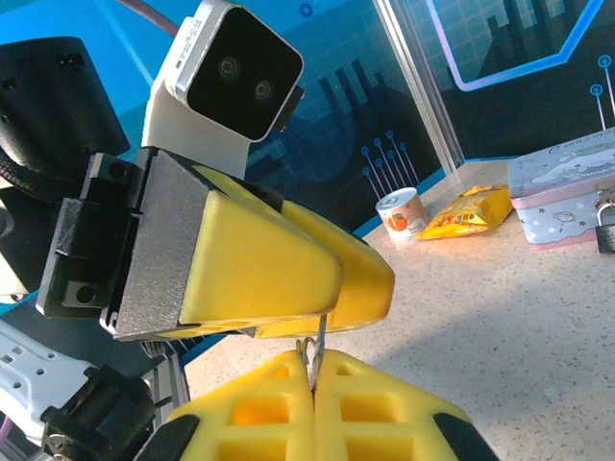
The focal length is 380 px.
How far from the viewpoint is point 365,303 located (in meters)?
0.12

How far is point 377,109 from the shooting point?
809 millimetres

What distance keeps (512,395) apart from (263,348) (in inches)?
13.78

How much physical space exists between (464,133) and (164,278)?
0.86m

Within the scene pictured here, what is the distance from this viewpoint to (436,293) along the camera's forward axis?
473 millimetres

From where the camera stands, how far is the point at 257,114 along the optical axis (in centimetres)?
16.0

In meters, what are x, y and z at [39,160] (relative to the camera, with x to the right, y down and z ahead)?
(-0.124, -0.034, 0.171)

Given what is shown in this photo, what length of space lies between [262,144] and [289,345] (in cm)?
38.4

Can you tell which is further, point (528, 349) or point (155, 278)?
point (528, 349)

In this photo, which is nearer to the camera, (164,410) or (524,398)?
(524,398)

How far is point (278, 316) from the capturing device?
93 mm

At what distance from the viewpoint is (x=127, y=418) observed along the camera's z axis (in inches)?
13.64

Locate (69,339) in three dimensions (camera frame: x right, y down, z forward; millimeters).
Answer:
(-400, 176, 623)

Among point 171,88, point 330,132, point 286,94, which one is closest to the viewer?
point 171,88

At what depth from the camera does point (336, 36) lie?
0.76 metres

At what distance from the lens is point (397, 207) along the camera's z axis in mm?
621

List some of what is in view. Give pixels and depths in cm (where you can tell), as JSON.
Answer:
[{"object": "key", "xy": [315, 348]}, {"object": "padlock", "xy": [602, 229]}, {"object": "grey-blue tin", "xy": [567, 187], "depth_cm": 39.7}]

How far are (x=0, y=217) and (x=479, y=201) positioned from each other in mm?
523
